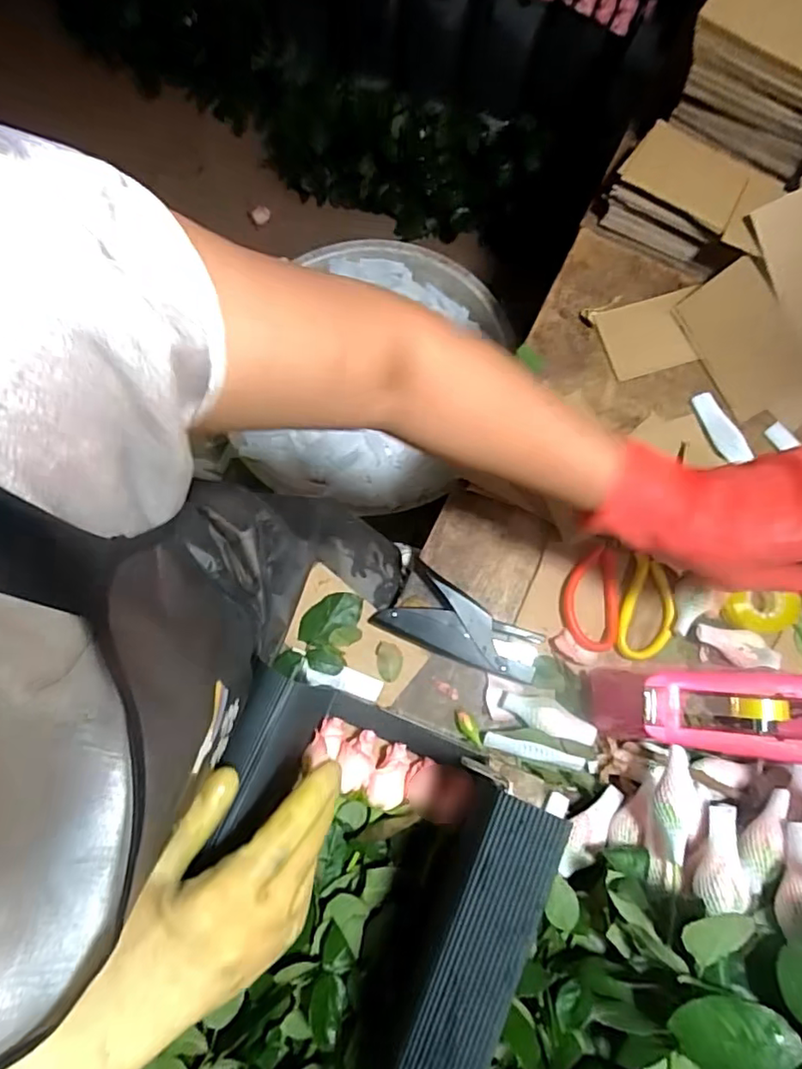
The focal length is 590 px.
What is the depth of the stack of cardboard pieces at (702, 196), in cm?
60.5
